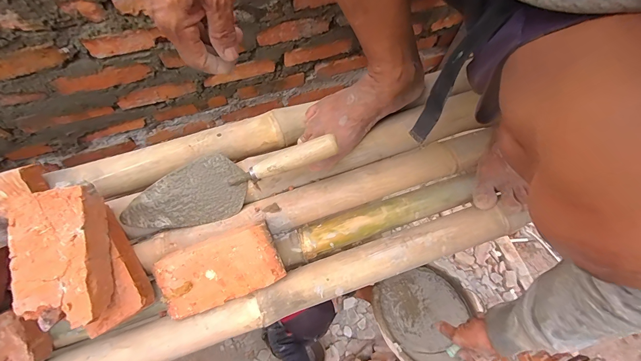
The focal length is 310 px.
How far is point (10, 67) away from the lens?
48.1 cm

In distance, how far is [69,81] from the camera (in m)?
0.537

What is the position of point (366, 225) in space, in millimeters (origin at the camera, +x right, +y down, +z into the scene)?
(74, 73, 500)

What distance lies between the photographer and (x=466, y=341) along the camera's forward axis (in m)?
0.528

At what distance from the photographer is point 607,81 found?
5.79 inches

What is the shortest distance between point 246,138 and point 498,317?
0.495m

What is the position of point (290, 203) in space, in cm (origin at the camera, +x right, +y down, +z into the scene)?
(-4.6, 3.5, 48.0)

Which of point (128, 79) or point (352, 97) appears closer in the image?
point (352, 97)

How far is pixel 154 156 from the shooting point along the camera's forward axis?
0.486 m

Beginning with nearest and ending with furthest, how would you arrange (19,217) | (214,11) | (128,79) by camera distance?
1. (214,11)
2. (19,217)
3. (128,79)

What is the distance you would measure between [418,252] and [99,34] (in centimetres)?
59.1

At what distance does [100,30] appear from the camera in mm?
478

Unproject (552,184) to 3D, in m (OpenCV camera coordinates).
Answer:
(0.117, 0.002, 0.157)

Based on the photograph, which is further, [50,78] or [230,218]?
[50,78]

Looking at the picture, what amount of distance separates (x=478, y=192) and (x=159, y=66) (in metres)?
0.604

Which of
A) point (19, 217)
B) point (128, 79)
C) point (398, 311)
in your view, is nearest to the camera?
point (19, 217)

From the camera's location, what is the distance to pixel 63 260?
0.349 meters

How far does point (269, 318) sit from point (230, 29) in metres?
0.364

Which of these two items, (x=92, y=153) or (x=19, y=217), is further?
(x=92, y=153)

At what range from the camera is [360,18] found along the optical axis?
1.178 ft

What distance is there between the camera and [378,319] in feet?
2.646

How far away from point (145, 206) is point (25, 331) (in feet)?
0.653

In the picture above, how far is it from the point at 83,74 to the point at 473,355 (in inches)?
32.16
